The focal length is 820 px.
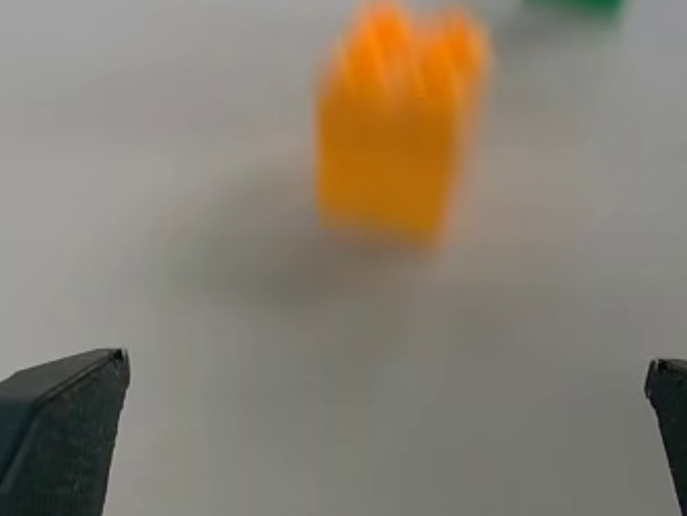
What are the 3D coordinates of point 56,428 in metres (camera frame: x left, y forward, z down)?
(0.027, 0.074, 0.016)

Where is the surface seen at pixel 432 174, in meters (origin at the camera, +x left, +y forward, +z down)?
(-0.019, 0.182, -0.018)

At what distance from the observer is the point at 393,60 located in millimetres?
181

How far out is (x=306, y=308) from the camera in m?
0.174

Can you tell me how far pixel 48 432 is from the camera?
73 mm

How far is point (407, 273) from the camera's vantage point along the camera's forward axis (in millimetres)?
182

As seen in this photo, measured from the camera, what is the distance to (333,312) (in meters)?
0.173

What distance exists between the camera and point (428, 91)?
17.4cm

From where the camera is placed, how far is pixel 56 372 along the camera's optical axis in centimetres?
8.7

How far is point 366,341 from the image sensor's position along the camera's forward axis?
168mm

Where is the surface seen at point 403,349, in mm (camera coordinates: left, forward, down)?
(-12, 166, 19)

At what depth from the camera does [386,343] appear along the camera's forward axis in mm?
167
